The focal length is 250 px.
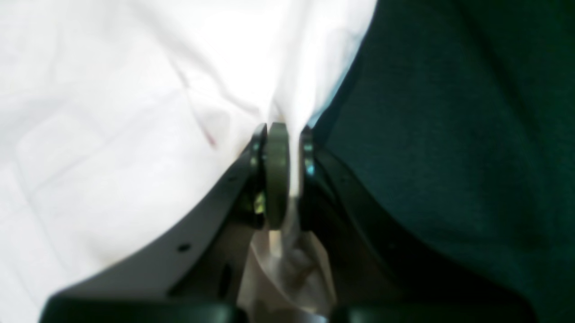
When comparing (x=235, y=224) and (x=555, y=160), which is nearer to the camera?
(x=235, y=224)

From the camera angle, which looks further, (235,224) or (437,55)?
(437,55)

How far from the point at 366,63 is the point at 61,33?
18.5 centimetres

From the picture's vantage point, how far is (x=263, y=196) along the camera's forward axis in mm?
102

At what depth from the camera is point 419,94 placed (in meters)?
0.14

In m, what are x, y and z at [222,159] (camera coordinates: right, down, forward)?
(-0.034, -0.001, 0.128)

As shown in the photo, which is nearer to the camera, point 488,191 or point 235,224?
point 235,224

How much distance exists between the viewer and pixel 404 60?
0.448 feet

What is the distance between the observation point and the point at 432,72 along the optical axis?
13.5 cm

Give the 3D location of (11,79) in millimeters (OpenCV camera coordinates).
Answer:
(-172, -51, 149)

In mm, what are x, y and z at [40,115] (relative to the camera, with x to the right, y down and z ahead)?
(-147, -27, 144)

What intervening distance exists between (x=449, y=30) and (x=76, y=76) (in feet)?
0.72

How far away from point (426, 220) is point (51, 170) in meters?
0.21

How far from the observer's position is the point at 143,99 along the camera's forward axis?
0.13 m

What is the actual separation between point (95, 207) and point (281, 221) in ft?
0.37

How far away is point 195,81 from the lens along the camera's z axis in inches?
5.24

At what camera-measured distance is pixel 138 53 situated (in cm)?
13.5

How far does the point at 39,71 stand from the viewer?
0.483 ft

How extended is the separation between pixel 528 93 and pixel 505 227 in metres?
0.07

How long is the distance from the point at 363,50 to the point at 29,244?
0.735 feet

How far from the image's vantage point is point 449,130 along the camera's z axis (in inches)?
5.23
